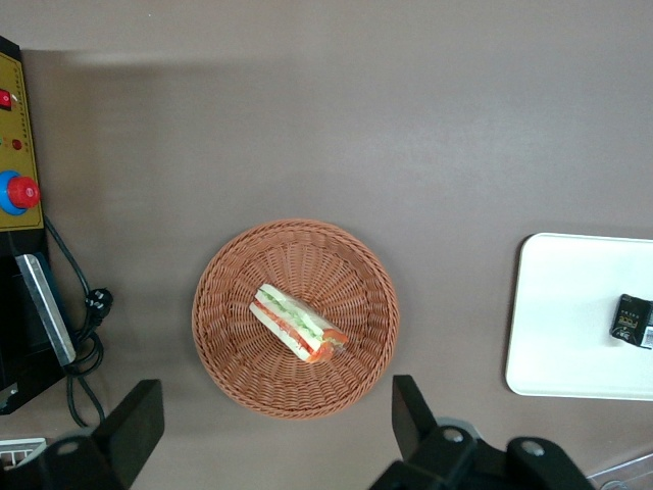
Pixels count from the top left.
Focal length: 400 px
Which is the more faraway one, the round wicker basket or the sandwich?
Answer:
The round wicker basket
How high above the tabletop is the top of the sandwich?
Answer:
About 0.129 meters
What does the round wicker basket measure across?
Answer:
About 0.293 meters
